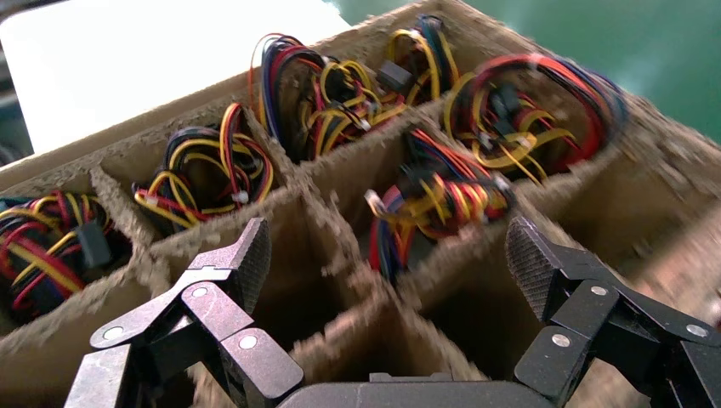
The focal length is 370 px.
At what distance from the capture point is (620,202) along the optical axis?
260 mm

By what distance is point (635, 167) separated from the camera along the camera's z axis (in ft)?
0.79

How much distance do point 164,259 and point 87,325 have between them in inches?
1.77

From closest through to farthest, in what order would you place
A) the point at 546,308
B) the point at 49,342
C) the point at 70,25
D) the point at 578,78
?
the point at 546,308
the point at 49,342
the point at 578,78
the point at 70,25

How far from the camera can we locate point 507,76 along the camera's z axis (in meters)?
0.27

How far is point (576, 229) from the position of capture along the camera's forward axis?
298mm

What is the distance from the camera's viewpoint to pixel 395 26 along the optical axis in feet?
0.97

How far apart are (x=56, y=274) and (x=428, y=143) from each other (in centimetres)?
21.8

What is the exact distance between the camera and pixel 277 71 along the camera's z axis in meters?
0.23

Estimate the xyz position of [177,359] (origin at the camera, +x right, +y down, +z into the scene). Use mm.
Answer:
(-48, 39, 95)

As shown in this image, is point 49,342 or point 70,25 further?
point 70,25

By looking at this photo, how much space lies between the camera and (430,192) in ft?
0.61

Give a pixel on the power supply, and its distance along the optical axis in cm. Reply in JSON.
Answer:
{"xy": [434, 191], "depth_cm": 18.8}

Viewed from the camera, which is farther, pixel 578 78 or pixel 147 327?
pixel 578 78

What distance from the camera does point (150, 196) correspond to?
194mm

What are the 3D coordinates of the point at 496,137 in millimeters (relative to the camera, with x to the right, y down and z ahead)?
(88, -47, 245)

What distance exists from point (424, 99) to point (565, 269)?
19.4 cm

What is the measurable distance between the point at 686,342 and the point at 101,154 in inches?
10.73
